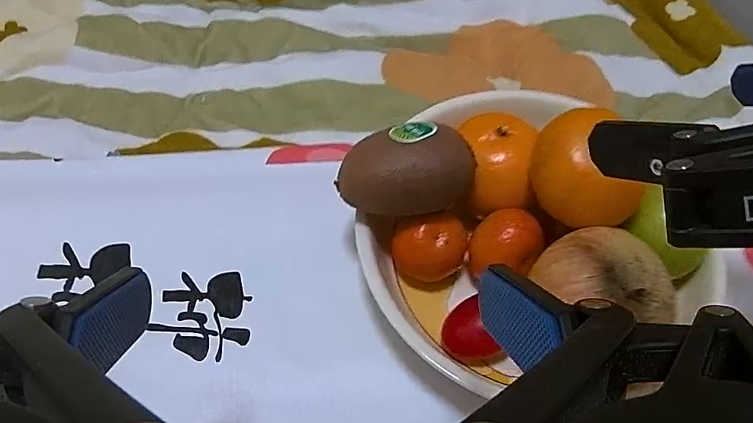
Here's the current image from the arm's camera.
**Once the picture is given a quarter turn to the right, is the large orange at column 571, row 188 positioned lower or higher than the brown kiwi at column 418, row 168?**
Lower.

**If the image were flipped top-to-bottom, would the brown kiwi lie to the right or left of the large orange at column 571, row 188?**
Left.

